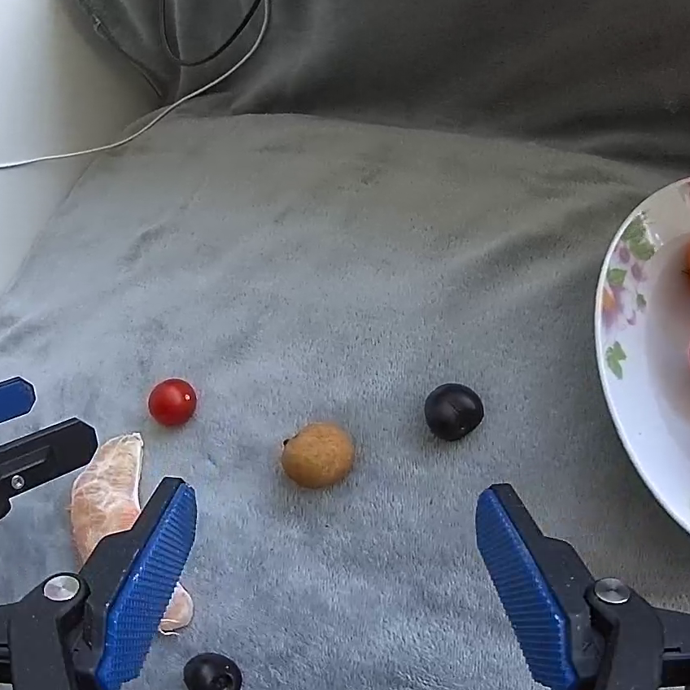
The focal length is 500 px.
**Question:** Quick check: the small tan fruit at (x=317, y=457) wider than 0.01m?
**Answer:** yes

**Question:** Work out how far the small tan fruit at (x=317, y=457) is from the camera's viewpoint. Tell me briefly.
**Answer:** About 0.198m from the camera.

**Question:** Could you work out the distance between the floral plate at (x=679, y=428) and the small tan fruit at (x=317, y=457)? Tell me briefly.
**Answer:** Roughly 0.146m.

